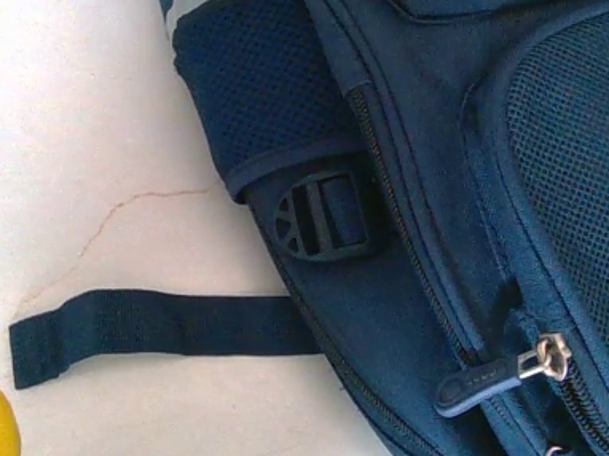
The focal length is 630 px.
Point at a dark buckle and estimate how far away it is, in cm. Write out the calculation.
Location: (330, 216)
Endpoints: (320, 170), (335, 260)
Size in pixels = √((335 - 320)² + (260 - 170)²) = 91 px
Physical size ≈ 3.3 cm
Depth = focal length × physical size / size in pixels = 630 × 3.3 / 91 = 22.8 cm
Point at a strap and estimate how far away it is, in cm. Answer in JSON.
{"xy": [101, 322], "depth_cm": 23.8}
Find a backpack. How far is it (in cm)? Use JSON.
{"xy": [501, 61], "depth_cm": 19.4}
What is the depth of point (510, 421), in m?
0.194
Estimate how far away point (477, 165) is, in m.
0.194
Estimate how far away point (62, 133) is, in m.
0.275
